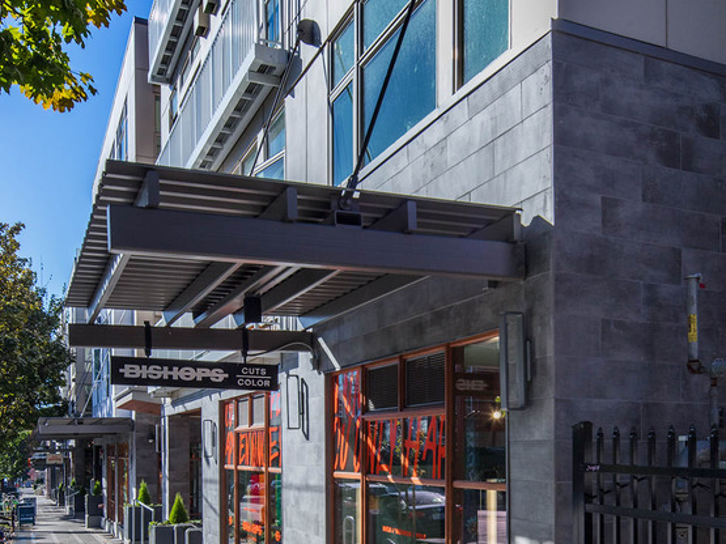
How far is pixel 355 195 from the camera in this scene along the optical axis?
681 cm

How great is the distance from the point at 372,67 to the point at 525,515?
5.61 m

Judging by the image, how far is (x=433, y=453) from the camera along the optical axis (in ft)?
28.7

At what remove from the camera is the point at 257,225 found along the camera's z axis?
21.7 ft

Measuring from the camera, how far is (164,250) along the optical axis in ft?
20.9

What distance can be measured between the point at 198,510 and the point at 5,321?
7.31 metres

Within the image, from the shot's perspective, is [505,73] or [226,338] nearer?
[505,73]

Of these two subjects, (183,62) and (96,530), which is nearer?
(183,62)

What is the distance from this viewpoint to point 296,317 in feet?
40.4

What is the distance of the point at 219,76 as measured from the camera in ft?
54.6

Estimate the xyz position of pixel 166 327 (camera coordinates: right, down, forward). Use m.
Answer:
(-2.21, 0.63, 10.46)

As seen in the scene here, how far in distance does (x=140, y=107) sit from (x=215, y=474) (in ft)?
49.9

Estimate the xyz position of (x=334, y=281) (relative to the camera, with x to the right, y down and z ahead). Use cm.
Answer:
(-30, 10, 956)

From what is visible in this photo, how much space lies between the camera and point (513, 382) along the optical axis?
23.1 ft

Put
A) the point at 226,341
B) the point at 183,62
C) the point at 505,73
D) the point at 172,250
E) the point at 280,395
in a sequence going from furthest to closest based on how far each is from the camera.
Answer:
the point at 183,62, the point at 280,395, the point at 226,341, the point at 505,73, the point at 172,250

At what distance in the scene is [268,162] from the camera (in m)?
14.6

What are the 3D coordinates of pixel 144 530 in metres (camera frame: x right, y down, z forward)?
(-5.98, 7.07, 25.40)

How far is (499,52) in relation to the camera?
7.89 m

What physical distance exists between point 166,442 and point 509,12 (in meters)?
19.6

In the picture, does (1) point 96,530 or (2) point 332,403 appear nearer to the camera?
(2) point 332,403

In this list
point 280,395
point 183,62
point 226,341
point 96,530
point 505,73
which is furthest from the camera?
point 96,530

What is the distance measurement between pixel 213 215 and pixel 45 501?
75512 mm

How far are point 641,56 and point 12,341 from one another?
21.7 meters
